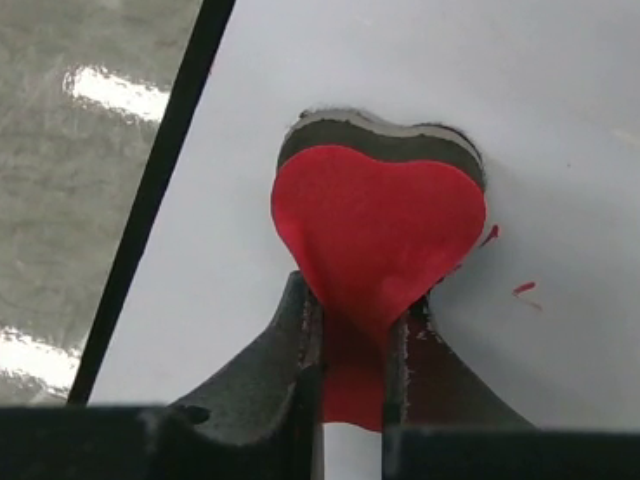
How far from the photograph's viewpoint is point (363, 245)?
0.119 meters

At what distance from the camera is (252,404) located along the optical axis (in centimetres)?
8.3

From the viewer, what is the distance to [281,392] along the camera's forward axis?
8.6 centimetres

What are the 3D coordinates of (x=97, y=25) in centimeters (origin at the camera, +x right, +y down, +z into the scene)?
(-7.8, -7.6, 24.7)

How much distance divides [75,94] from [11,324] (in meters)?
0.083

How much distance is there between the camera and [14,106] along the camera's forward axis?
0.248 meters

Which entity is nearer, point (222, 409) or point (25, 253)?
point (222, 409)

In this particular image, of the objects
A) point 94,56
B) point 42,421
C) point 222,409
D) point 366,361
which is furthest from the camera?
point 94,56

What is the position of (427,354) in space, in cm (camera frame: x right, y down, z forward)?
(1.6, 1.7, 10.2)

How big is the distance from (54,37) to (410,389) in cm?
21.2

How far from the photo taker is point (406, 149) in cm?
12.0

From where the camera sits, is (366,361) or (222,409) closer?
(222,409)

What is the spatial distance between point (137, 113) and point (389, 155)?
153 millimetres

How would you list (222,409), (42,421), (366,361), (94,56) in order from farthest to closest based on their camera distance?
1. (94,56)
2. (366,361)
3. (222,409)
4. (42,421)

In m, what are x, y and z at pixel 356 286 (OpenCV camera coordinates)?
(0.007, 0.008, 0.122)

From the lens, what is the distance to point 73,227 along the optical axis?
0.248 m

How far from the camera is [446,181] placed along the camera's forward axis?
0.373 ft

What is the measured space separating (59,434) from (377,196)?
8.5 centimetres

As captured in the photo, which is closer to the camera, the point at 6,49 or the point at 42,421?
the point at 42,421

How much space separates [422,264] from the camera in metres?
0.119

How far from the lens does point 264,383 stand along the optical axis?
0.090m

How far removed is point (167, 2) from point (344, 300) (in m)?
0.167
